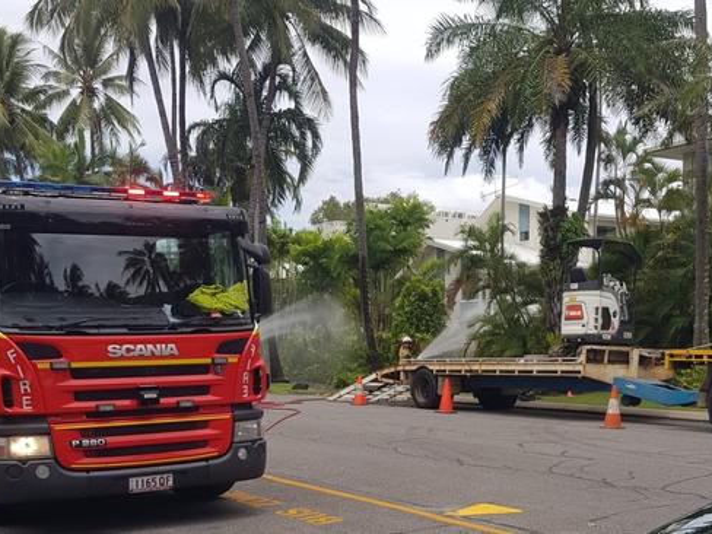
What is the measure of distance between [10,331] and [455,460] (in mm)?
6379

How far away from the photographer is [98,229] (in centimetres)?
842

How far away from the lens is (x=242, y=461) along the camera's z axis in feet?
27.9

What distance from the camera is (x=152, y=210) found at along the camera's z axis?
8688 millimetres

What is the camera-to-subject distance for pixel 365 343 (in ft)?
101

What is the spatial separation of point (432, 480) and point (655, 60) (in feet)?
53.9

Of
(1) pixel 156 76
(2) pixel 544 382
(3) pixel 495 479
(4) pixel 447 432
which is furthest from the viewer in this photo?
(1) pixel 156 76

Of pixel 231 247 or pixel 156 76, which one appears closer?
pixel 231 247

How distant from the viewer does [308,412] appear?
20.6m

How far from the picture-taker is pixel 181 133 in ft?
117

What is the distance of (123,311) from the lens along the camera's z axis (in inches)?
325

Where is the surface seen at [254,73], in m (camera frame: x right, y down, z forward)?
(-3.51, -6.70, 34.95)

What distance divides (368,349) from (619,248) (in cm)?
1054

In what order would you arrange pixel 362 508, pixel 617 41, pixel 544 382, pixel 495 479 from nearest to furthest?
pixel 362 508, pixel 495 479, pixel 544 382, pixel 617 41

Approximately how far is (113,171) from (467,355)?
20.4m

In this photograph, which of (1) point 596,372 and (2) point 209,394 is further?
(1) point 596,372

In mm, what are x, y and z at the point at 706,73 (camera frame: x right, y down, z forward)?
(6765, -3729, 19099)

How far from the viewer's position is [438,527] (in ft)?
26.9

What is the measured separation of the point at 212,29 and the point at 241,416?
25.5m

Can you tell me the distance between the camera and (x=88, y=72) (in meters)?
46.1

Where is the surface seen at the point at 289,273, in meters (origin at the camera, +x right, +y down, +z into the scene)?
(-2.50, 0.25, 37.98)

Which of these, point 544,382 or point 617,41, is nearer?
point 544,382

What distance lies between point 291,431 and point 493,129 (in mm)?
14624
